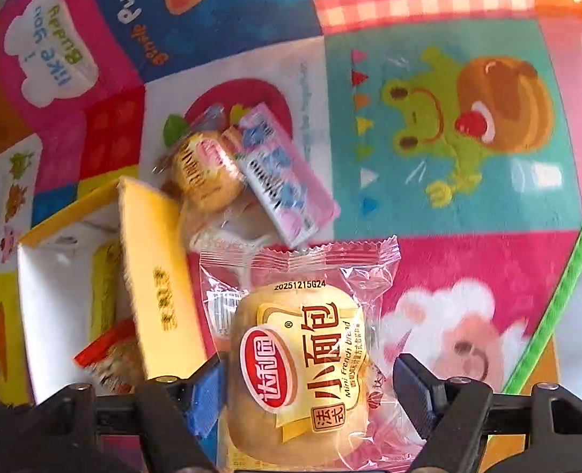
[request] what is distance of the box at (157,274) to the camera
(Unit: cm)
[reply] That's 29.9 centimeters.
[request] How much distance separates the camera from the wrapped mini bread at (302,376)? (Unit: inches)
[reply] Roughly 4.5 inches.
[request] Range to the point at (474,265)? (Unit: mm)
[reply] I'd estimate 263 millimeters.
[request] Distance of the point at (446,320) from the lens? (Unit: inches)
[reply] 10.4 inches, roughly.
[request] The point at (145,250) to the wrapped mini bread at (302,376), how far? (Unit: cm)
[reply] About 21.5 centimeters, straight-line.
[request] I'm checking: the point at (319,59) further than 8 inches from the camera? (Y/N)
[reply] Y
